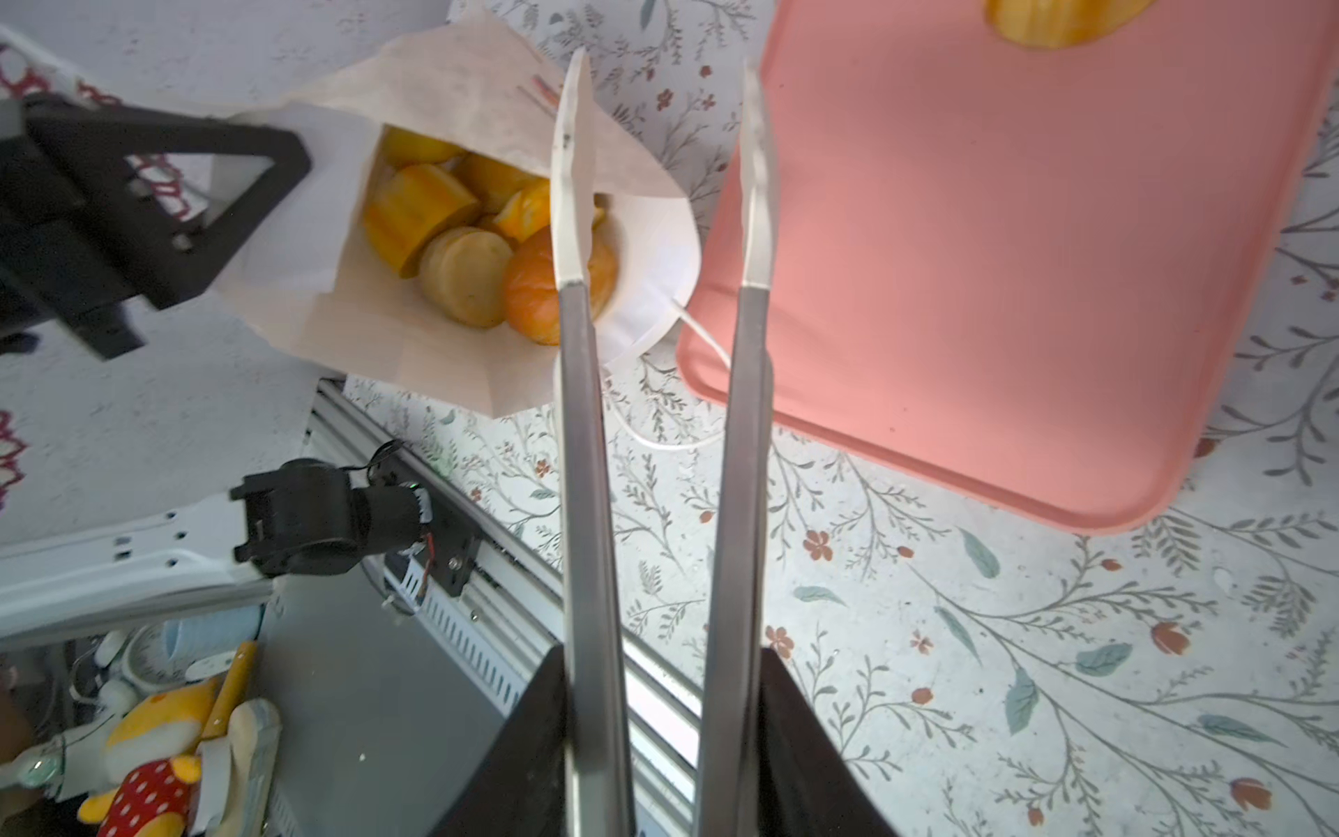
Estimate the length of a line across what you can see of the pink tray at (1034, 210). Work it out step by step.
Real size ≈ 23.2 cm
Edge pixels: (1050, 52), (1050, 523)
Size in the image = 523 - 52 = 471 px
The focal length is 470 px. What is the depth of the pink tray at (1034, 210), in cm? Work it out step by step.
Depth = focal length * real size / size in the image = 470 * 23.2 / 471 = 23.2 cm
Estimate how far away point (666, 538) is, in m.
0.346
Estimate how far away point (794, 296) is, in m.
0.311
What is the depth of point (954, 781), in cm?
24.2
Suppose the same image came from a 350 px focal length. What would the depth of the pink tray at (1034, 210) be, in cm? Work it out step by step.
Depth = focal length * real size / size in the image = 350 * 23.2 / 471 = 17.2 cm
